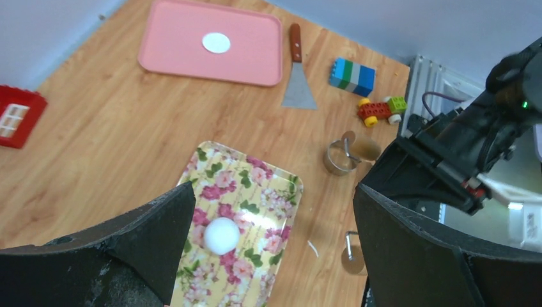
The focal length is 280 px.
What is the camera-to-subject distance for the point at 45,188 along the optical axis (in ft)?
1.478

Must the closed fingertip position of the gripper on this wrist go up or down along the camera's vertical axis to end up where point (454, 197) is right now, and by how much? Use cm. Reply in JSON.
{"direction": "down", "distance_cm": 2.3}

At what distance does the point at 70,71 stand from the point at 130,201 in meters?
0.299

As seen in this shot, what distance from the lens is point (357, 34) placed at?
2.568ft

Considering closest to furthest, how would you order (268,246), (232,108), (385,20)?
(268,246)
(232,108)
(385,20)

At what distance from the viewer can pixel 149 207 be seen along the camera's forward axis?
0.345ft

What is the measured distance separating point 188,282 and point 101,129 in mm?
318

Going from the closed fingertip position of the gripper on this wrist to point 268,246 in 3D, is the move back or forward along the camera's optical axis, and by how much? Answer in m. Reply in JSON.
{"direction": "forward", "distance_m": 0.334}

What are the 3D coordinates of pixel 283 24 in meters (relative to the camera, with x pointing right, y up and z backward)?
(0.019, 0.339, -0.710)

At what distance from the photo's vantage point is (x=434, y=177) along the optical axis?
0.281m

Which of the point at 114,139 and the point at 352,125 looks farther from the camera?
the point at 352,125

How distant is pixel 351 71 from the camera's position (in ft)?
2.132

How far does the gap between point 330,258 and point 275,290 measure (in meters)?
0.112

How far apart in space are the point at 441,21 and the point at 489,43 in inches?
5.15

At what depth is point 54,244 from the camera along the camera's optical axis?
0.226 ft

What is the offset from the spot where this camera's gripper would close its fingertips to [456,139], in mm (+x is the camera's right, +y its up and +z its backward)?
(184, 35, -129)

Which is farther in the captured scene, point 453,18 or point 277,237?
point 453,18

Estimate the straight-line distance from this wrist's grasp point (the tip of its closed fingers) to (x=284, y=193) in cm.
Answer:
38.3

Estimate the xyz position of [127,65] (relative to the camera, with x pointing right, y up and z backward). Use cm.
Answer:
(-30.9, 18.9, -57.1)

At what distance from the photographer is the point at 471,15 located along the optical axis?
63.6cm

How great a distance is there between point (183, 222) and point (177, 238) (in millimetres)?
10

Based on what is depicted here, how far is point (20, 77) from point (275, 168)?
1.630ft

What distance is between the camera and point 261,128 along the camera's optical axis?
577mm

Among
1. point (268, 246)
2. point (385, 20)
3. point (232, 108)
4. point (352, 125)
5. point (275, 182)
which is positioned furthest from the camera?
point (385, 20)

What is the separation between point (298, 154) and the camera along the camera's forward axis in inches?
22.45

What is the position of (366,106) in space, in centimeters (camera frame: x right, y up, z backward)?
(20.4, 11.2, -62.2)

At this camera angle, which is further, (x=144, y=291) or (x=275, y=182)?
(x=275, y=182)
